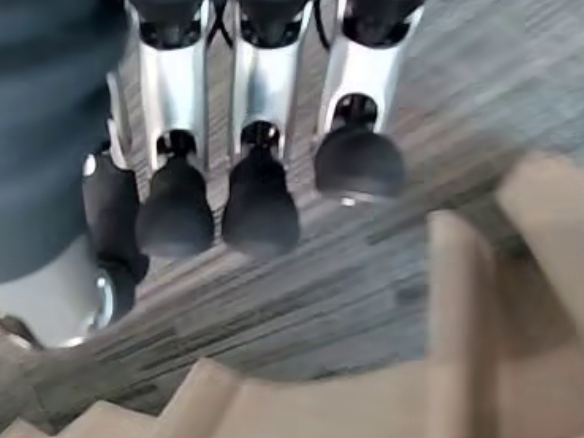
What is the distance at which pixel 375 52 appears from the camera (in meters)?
0.113

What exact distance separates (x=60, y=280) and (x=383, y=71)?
80 mm

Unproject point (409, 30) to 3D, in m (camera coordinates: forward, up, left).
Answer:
(0.116, 0.040, -0.024)

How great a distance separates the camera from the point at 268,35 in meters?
0.138

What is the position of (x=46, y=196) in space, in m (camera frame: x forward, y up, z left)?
(0.069, 0.003, 0.036)

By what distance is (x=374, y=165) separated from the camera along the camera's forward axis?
11.5cm

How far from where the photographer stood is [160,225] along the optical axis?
0.115 meters

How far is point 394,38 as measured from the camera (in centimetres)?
11.3

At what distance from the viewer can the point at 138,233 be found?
0.377ft

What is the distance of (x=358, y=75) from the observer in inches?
4.58

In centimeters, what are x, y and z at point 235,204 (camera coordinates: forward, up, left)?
(13.1, 0.4, 1.5)

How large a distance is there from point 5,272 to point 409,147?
0.469 m

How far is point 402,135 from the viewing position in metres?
0.512

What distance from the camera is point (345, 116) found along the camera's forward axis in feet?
0.398
